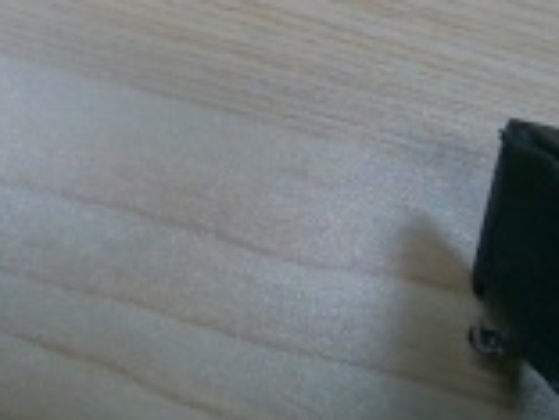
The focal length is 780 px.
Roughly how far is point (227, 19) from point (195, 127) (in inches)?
0.77

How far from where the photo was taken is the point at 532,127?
0.091 metres

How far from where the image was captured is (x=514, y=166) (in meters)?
0.090

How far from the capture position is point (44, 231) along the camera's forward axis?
100 millimetres

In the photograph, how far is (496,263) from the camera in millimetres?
93

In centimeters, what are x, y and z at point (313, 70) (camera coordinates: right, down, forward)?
(0.5, -2.1, 11.8)

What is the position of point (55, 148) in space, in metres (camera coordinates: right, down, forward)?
(-0.031, -0.008, 0.105)

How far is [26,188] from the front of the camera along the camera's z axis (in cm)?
10.2

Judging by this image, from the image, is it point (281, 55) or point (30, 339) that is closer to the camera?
point (30, 339)

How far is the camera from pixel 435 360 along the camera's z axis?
0.105m

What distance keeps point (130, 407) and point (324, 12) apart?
6.6cm

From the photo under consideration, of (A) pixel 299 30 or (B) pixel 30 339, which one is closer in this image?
(B) pixel 30 339

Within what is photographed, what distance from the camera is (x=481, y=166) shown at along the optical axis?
11.8 centimetres

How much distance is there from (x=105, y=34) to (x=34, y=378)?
0.051 m

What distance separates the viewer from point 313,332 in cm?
10.3

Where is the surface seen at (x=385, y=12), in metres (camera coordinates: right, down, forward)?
(0.016, -0.031, 0.125)

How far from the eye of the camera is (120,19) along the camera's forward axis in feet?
0.377

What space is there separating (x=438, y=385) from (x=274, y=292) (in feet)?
0.073

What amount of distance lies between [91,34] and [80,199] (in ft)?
0.089
